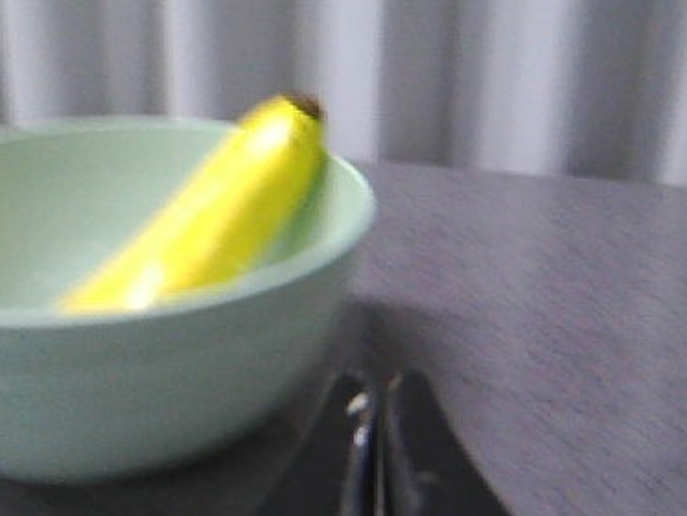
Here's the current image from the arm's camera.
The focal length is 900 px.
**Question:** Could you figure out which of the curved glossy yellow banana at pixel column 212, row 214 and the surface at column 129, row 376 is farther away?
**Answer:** The curved glossy yellow banana at pixel column 212, row 214

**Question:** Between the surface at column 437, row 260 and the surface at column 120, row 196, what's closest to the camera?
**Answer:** The surface at column 120, row 196

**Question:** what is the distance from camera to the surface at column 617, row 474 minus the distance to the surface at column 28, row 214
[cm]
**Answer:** -6.5 centimetres

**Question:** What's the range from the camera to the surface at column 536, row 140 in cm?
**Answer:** 66.4 centimetres

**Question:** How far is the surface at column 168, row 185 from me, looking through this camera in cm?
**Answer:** 42.3 centimetres

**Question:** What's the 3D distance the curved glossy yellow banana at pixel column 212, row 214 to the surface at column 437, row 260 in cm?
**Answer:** 18.5 centimetres

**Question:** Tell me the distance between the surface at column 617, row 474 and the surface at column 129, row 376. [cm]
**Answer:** 18.7 centimetres

